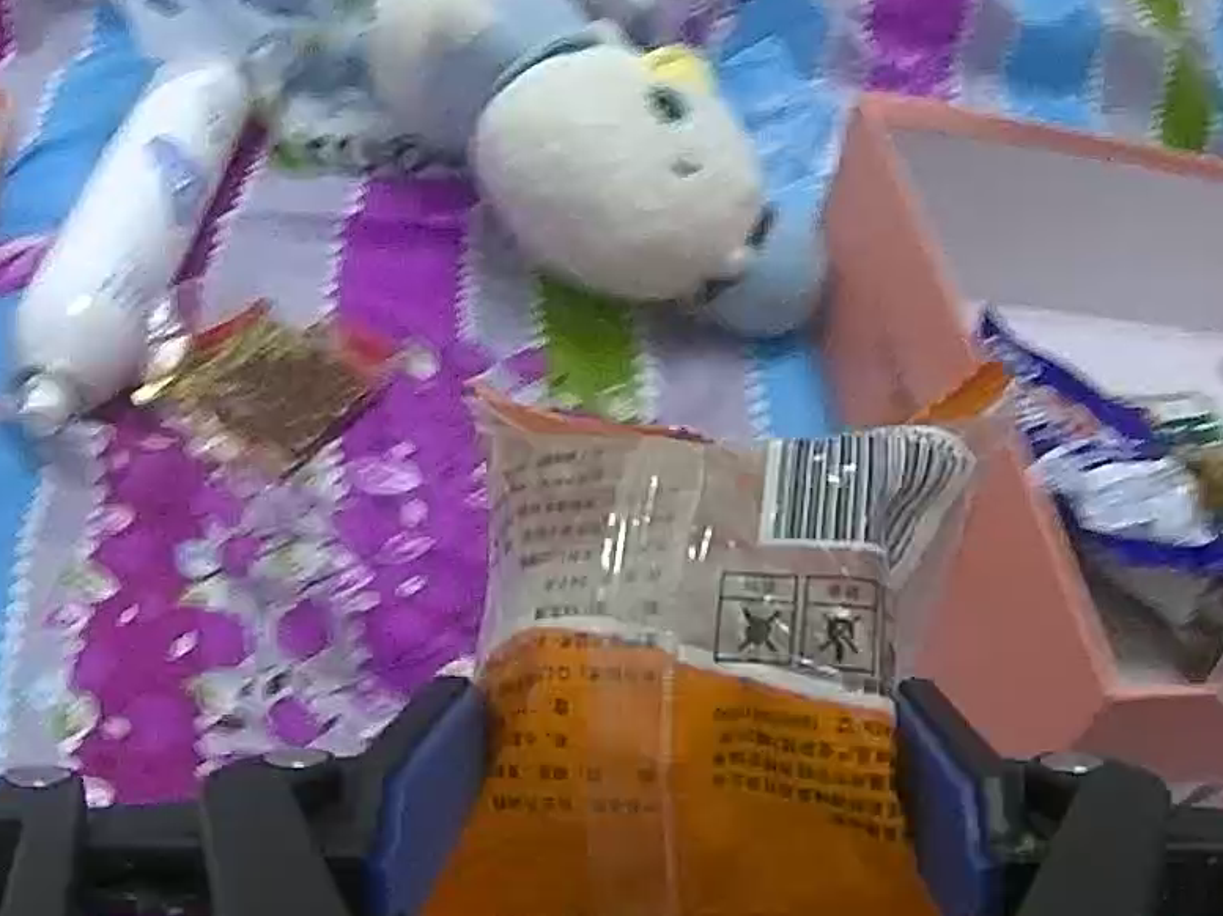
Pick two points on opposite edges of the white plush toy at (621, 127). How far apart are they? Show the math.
Actual size ≈ 11.9 cm
Endpoints: (513, 235), (695, 55)
Apparent size = sqrt((695 - 513)^2 + (235 - 55)^2) = 256 px
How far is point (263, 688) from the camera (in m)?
0.38
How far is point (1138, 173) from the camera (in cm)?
59.9
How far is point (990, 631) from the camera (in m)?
0.39
